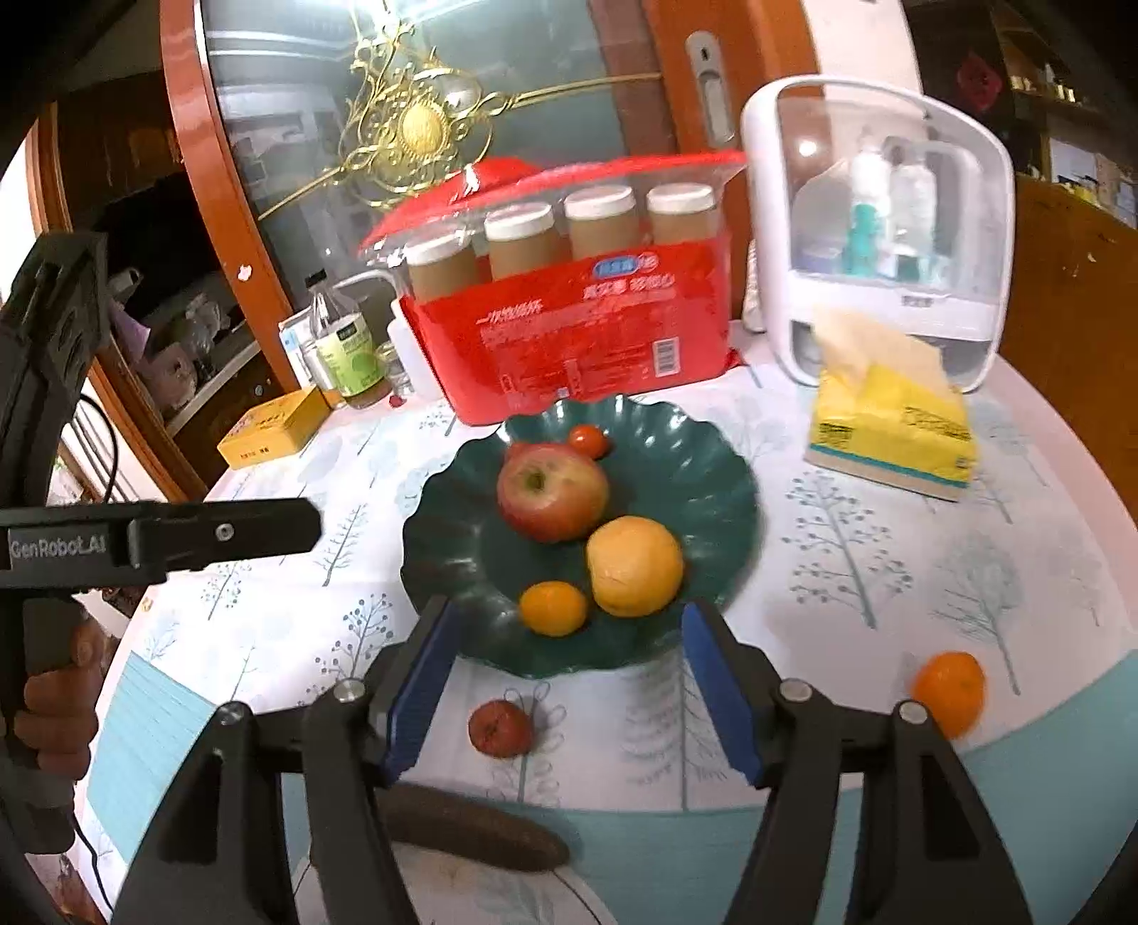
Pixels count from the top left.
how wide the small orange @ (551, 608) is? Answer in centimeters.
Roughly 3.7 cm.

How far into the scene is the yellow tissue box @ (274, 428), counting from the camera? Answer in centimeters.
Somewhere near 47.3 cm.

